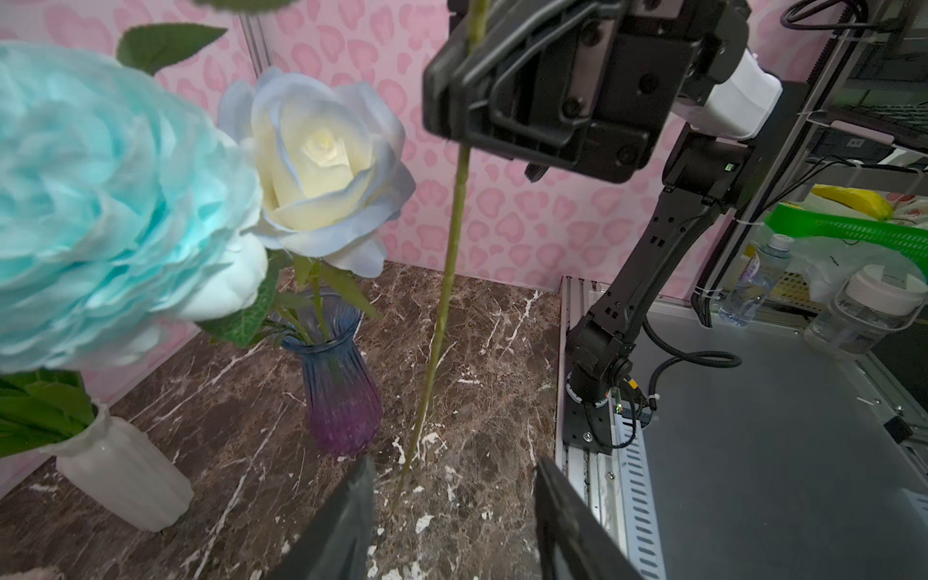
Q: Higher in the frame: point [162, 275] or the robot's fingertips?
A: Point [162, 275]
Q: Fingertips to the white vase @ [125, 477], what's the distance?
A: About 17.7 inches
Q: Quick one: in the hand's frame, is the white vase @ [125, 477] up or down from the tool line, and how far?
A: 9.2 inches down
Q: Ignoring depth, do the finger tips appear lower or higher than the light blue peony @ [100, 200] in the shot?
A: Lower
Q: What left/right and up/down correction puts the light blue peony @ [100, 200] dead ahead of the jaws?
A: 3.0 inches to the left; 2.9 inches up
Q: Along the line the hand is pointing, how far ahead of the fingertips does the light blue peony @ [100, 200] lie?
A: About 0.3 inches
